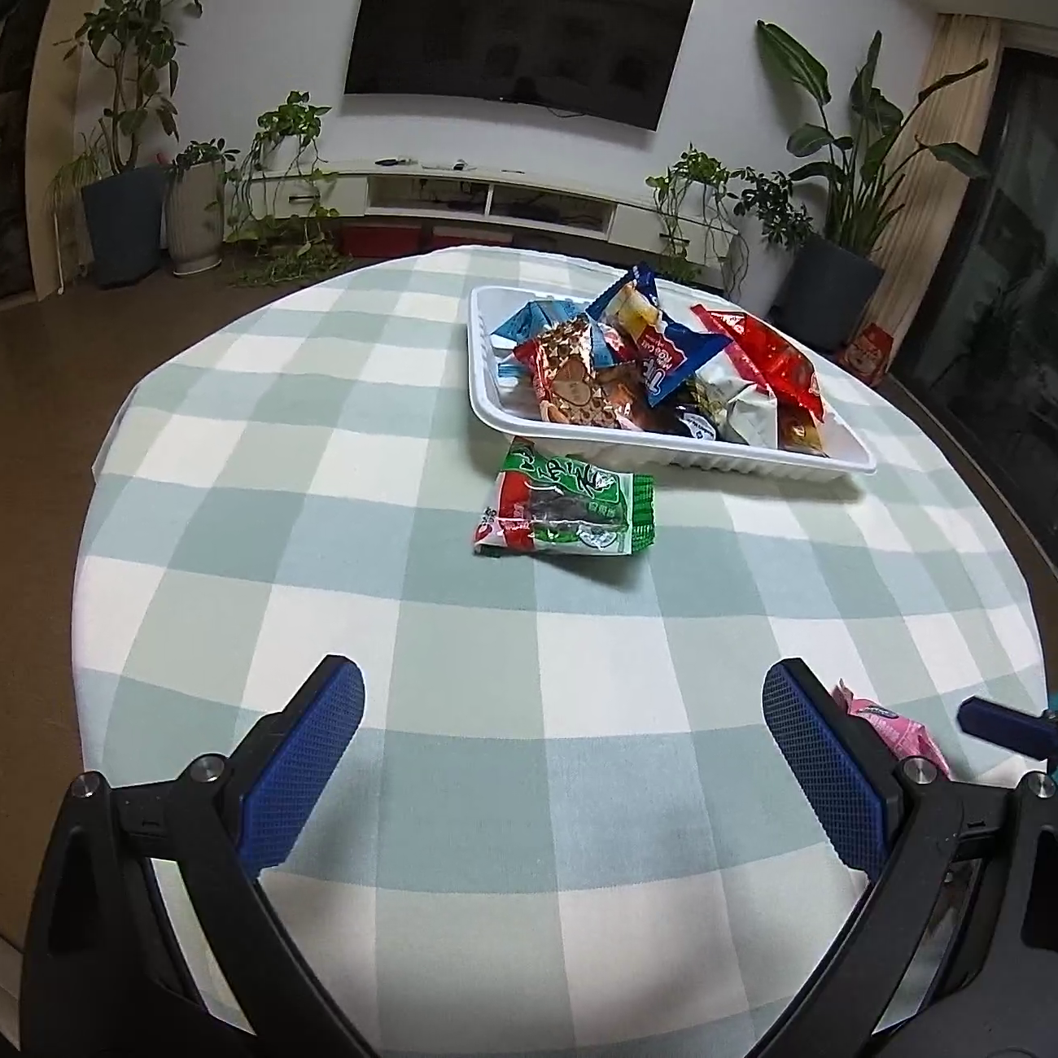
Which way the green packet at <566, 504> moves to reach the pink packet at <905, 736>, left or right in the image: right.
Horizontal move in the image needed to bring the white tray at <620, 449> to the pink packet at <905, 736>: right.
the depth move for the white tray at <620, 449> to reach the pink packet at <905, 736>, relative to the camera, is closer
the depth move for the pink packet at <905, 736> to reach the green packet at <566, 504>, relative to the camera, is farther
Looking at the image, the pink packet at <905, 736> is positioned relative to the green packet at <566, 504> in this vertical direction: down.
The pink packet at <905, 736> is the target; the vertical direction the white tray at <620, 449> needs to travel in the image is down.
